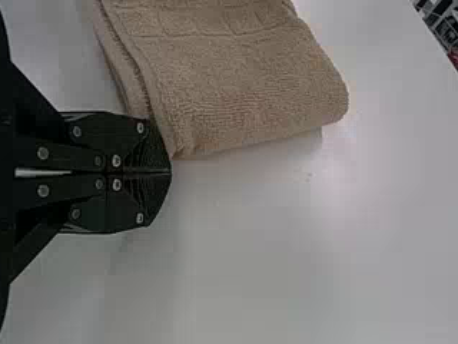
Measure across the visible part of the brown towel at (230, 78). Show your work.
Physical span ≈ 17.6 cm
Opposite edges: (116, 78), (339, 78)
Apparent span = 339 - 116 = 223 px
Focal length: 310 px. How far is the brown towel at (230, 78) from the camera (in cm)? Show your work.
Depth = focal length × physical span / apparent span = 310 × 17.6 / 223 = 24.5 cm
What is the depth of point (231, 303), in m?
0.174
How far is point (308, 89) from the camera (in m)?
0.257
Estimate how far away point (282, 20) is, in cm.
29.2
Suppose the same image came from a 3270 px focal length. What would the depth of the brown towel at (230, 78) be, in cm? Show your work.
Depth = focal length × physical span / apparent span = 3270 × 17.6 / 223 = 258.1 cm
